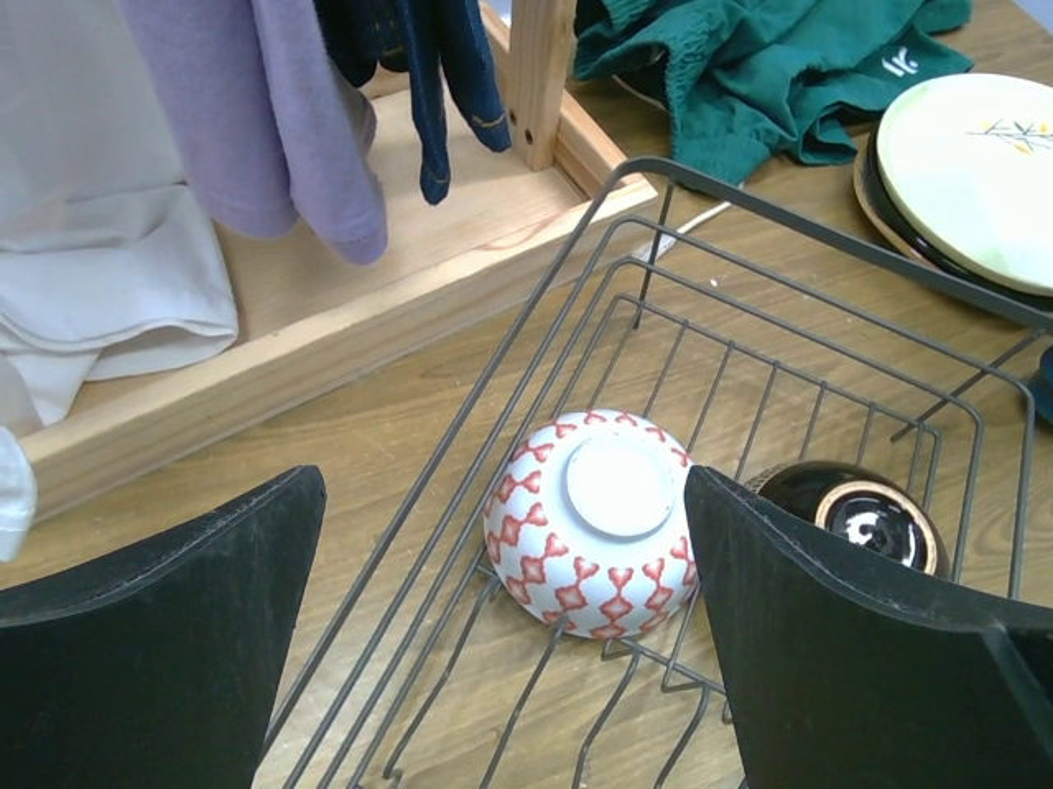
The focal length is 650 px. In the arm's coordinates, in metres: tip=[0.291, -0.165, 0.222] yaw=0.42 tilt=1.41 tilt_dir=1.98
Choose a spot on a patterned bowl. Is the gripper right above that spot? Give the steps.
Patterned bowl: pixel (583, 513)
Going straight down, the gripper lands at: (488, 643)
Offset right in the picture ≈ 0.037 m
Offset up in the picture ≈ 0.039 m
Picture right, in the arm's axes = (cos(yaw), sin(yaw)) = (cos(0.42), sin(0.42)) = (0.913, 0.408)
Picture up, in the arm's axes = (-sin(yaw), cos(yaw)) = (-0.408, 0.913)
Move = offset right × picture right + offset up × picture up = 0.037 × (0.913, 0.408) + 0.039 × (-0.408, 0.913) = (0.018, 0.051) m
New position = tip + move = (0.291, -0.165) + (0.018, 0.051) = (0.309, -0.114) m
Distance to move = √(0.018² + 0.051²) = 0.054 m
Lined up (within 0.02 m)? 0.054 ≥ 0.02, so no
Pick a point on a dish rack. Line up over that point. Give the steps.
Dish rack: pixel (430, 682)
Going straight down, the gripper lands at: (488, 643)
Offset right in the picture ≈ -0.028 m
Offset up in the picture ≈ -0.019 m
Picture right, in the arm's axes = (cos(yaw), sin(yaw)) = (cos(0.42), sin(0.42)) = (0.913, 0.408)
Picture up, in the arm's axes = (-sin(yaw), cos(yaw)) = (-0.408, 0.913)
Move = offset right × picture right + offset up × picture up = -0.028 × (0.913, 0.408) + (-0.019) × (-0.408, 0.913) = (-0.018, -0.029) m
New position = tip + move = (0.291, -0.165) + (-0.018, -0.029) = (0.273, -0.194) m
Distance to move = √((-0.018)² + (-0.029)²) = 0.034 m
Lined up already (within 0.02 m)? 0.034 ≥ 0.02, so no
